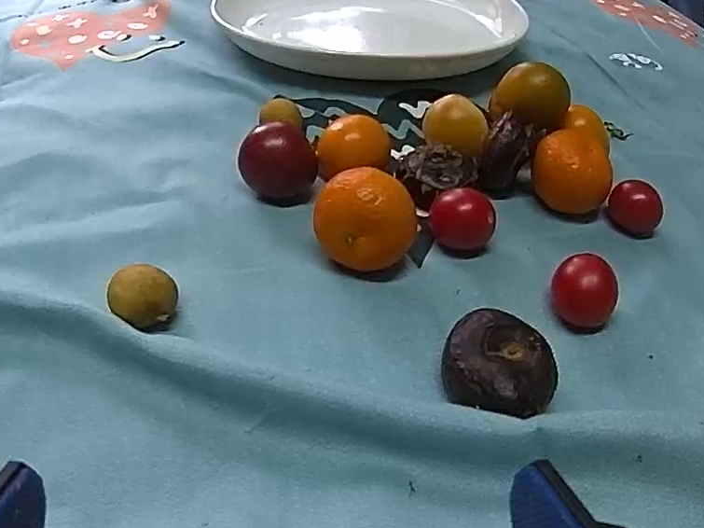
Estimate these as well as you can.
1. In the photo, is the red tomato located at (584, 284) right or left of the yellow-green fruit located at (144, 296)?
Right.
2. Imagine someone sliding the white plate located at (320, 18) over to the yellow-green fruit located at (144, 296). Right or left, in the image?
Left.
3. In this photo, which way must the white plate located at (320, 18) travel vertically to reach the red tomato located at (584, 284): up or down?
Down.
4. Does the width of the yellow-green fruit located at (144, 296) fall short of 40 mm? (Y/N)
Y.
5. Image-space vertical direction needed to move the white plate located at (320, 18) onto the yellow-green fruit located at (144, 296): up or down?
Down.
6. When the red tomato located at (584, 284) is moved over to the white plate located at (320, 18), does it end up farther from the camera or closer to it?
Farther.
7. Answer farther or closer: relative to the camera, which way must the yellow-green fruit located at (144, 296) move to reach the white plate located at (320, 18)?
Farther.
